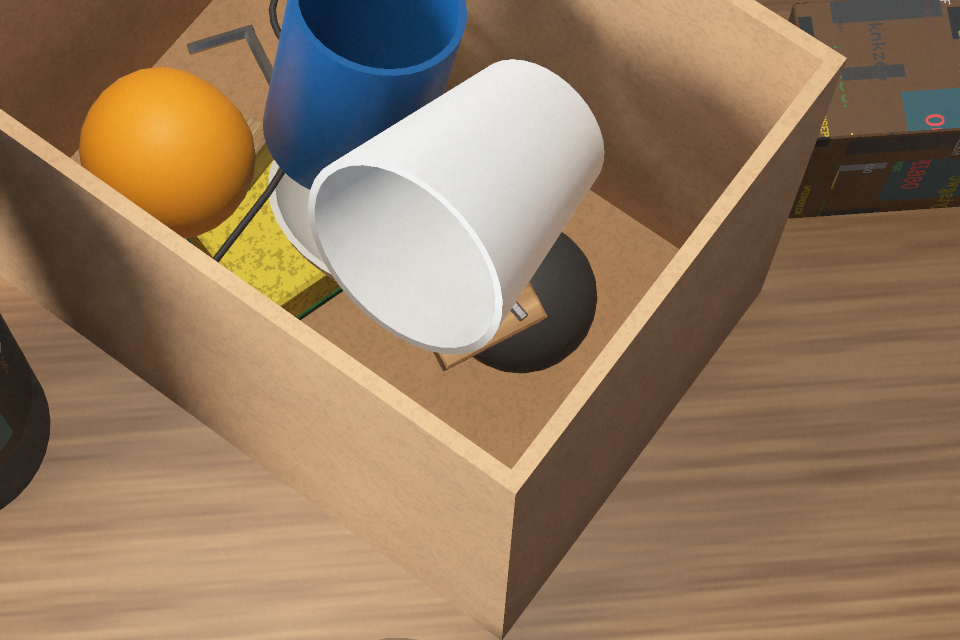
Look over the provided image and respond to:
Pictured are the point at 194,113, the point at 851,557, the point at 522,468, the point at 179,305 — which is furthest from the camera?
the point at 851,557

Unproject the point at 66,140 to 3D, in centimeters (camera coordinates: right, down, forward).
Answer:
(-18.9, -8.2, 93.1)

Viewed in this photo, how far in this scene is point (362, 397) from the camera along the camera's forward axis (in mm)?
688

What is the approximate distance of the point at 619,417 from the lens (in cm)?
76.9

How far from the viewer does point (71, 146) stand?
939 mm

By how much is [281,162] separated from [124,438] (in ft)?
0.53

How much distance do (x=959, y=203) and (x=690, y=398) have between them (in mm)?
158

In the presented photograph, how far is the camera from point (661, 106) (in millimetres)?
829

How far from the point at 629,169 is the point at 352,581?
0.22 m

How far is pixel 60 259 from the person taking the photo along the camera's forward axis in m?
0.82

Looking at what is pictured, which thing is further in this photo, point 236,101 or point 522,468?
point 236,101

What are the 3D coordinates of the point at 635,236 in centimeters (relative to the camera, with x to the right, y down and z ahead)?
(7.1, -3.8, 93.4)

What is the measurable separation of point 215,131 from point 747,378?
0.866ft

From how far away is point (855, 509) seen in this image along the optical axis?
2.922ft

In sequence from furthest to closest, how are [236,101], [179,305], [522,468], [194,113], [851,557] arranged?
[236,101] > [851,557] > [194,113] > [179,305] > [522,468]

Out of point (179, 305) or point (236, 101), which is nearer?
point (179, 305)

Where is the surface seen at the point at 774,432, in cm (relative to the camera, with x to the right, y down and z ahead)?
(13.1, 5.0, 90.3)

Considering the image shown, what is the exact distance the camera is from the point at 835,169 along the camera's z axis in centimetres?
89.4

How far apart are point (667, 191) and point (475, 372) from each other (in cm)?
11.7

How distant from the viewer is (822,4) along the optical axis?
0.89 m

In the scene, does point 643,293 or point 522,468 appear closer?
point 522,468

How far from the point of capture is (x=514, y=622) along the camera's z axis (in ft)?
2.85

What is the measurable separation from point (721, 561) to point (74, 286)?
29.9cm
